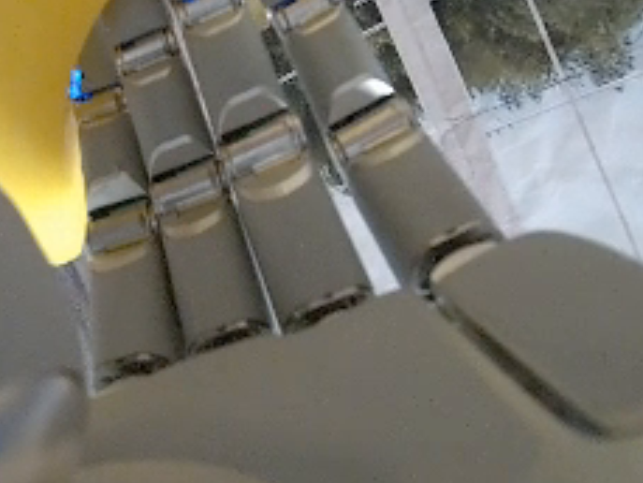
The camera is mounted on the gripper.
Q: How far away does the spot at (577, 7) sit from the point where this was shot, in m?
A: It's about 0.593 m away.
Q: What's the camera depth reading for the spot at (422, 4), in m?
A: Somewhere near 0.630 m.
Q: Now find how far the spot at (439, 1) is from the spot at (577, 175). (Unit: m)
A: About 0.191 m, straight-line.
Q: What is the true 3D distance from the spot at (484, 15) to the spot at (422, 4), in m?
A: Roughly 0.055 m.
